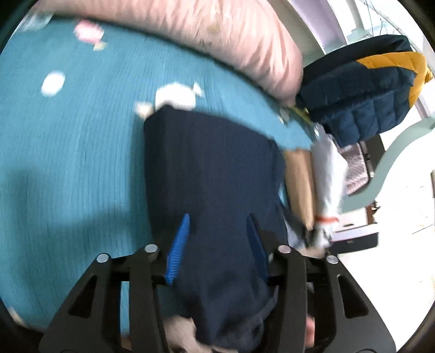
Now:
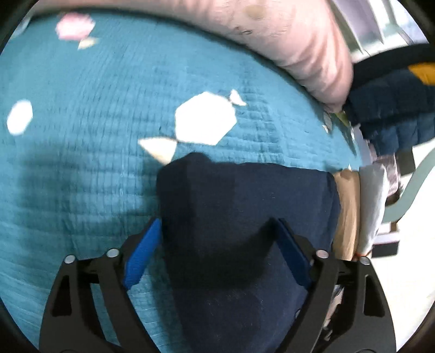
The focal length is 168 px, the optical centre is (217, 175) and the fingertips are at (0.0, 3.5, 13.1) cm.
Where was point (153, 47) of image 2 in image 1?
[144, 53]
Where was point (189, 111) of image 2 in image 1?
[164, 94]
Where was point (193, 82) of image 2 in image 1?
[168, 75]
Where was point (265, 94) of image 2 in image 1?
[221, 87]
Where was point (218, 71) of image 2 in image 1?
[186, 70]
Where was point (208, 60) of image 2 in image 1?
[180, 63]
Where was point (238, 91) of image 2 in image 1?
[199, 83]
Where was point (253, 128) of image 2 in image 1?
[208, 108]
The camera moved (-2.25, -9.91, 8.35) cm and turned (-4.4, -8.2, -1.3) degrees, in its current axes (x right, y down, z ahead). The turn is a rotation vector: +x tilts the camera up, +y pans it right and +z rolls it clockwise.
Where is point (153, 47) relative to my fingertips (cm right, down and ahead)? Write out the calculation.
In image 1: (144, 53)
Lens distortion: too large to triangulate
Estimated depth: about 17.4 cm
Right of the camera: about -9.1 cm
Down from the camera: about -18.1 cm
Offset = (right, down, depth) - fingertips = (-9.1, -18.1, 17.4) - (0.0, 3.5, 13.1) = (-9.1, -21.6, 4.3) cm
Is that point where the fingertips would close? no
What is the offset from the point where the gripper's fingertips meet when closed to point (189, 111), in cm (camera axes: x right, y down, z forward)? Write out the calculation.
In image 1: (164, 94)
Lens distortion: too large to triangulate
Estimated depth: about 18.7 cm
Right of the camera: about -3.4 cm
Down from the camera: about -7.6 cm
Offset = (right, down, depth) - fingertips = (-3.4, -7.6, 18.7) - (0.0, 3.5, 13.1) = (-3.4, -11.1, 5.6) cm
Is that point where the fingertips would close? no
